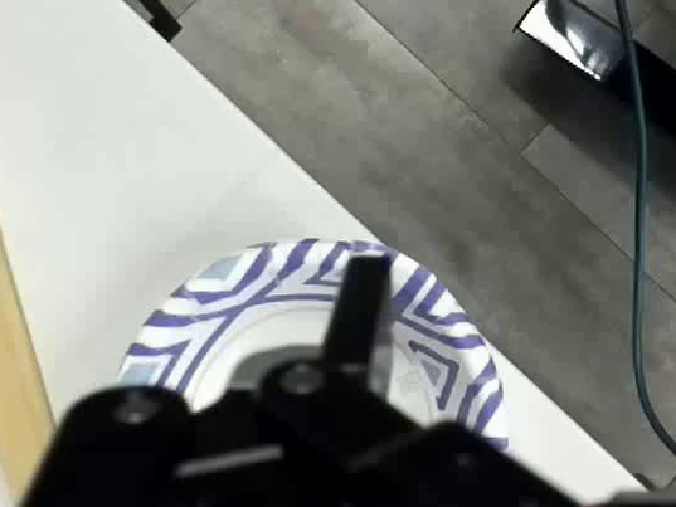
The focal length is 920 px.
[request] Tell me the distance from the camera to the patterned paper bowl seen at column 458, row 364. [centimetres] Tell me briefly.
[reply] About 36.0 cm.
[request] Tell me the distance from the camera to point column 567, row 287. [centimetres] Tell me briefly.
[reply] About 123.5 cm.
[request] Tell me the distance from the camera to point column 305, row 127. [centimetres] Tell me briefly.
[reply] About 126.1 cm.
[request] Tell me the distance from the camera to point column 404, row 89. [centimetres] Tell me briefly.
[reply] About 125.1 cm.
[request] Tell me the distance from the camera to point column 59, row 217. [centimetres] Tell me briefly.
[reply] About 39.7 cm.
[request] Tell me the distance from the camera to point column 186, row 161. [centimetres] Tell me briefly.
[reply] About 39.5 cm.
